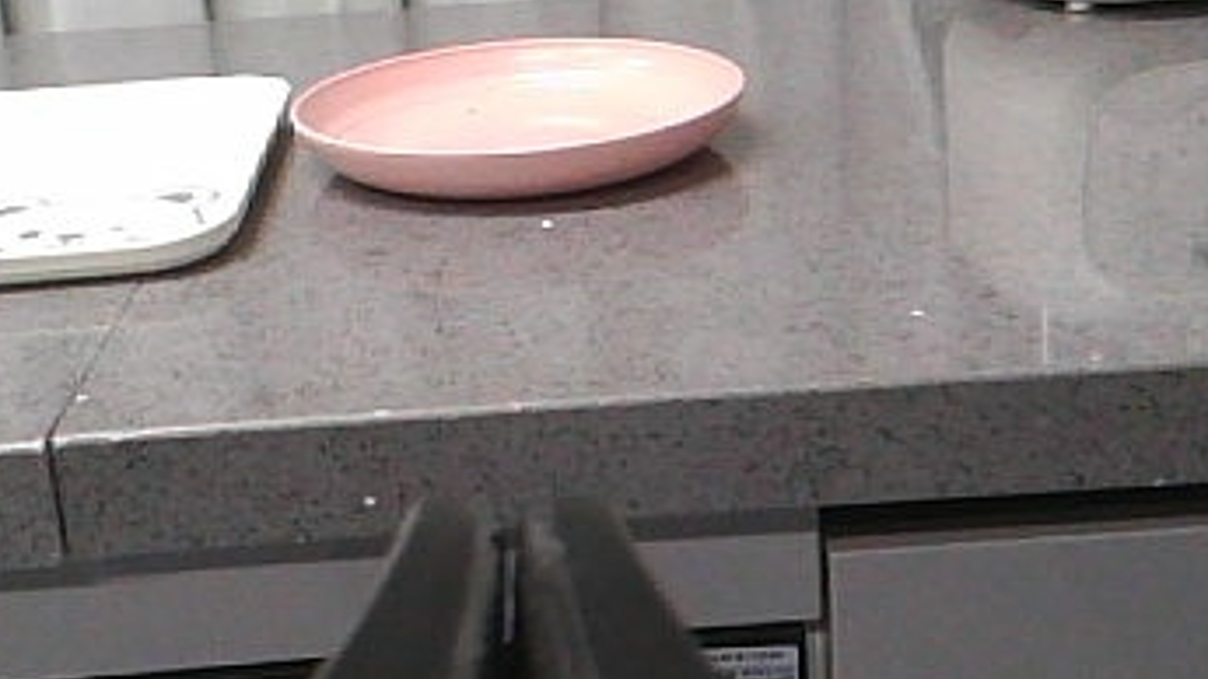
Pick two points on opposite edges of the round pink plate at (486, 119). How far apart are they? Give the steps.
True size ≈ 19.1 cm
Endpoints: (292, 119), (723, 119)
Size in the image = 723 − 292 = 431 px
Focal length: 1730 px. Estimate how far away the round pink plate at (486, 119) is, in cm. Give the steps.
Depth = focal length × true size / size in the image = 1730 × 19.1 / 431 = 76.7 cm
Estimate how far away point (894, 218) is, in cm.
64.9
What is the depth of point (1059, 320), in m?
0.546
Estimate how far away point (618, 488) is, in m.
0.520
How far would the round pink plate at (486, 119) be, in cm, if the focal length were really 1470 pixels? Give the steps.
Depth = focal length × true size / size in the image = 1470 × 19.1 / 431 = 65.1 cm
